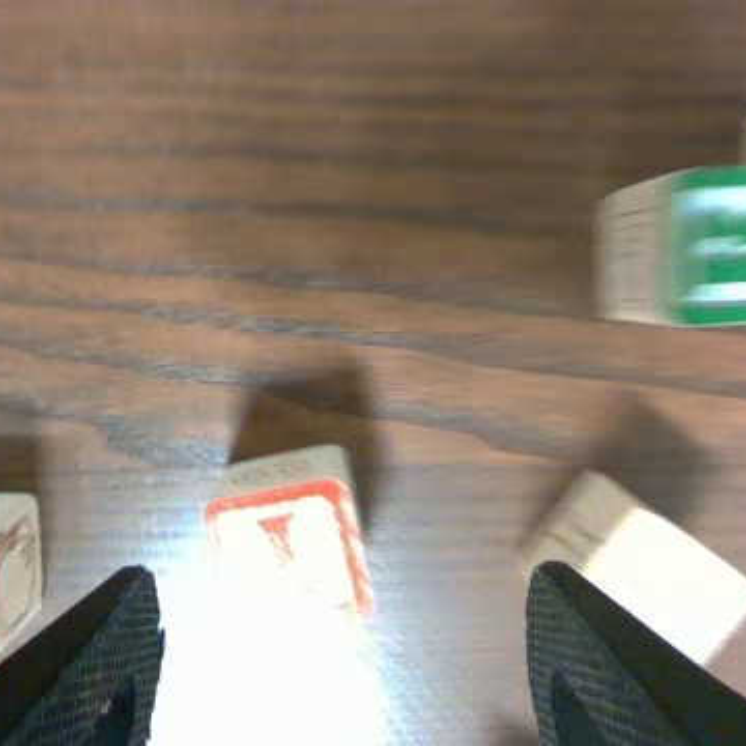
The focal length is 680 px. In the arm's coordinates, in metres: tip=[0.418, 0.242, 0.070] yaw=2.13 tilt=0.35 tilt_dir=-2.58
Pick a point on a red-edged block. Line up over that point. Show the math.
Red-edged block: at (282, 517)
Spot straight below the gripper: (334, 526)
Gap right in the image ≈ -0.011 m
Gap up in the image ≈ 0.002 m
Image right, in the arm's axes = (cos(yaw), sin(yaw)) = (cos(2.13), sin(2.13)) = (-0.531, 0.848)
Image up, in the arm's axes = (-sin(yaw), cos(yaw)) = (-0.848, -0.531)
Move = gap right × image right + gap up × image up = -0.011 × (-0.531, 0.848) + 0.002 × (-0.848, -0.531) = (0.004, -0.010) m
Target = tip + move = (0.418, 0.242) + (0.004, -0.010) = (0.422, 0.232) m
Distance to move = √(0.004² + (-0.010)²) = 0.011 m
Already lined up (within 0.02 m)? 0.011 < 0.02, so yes
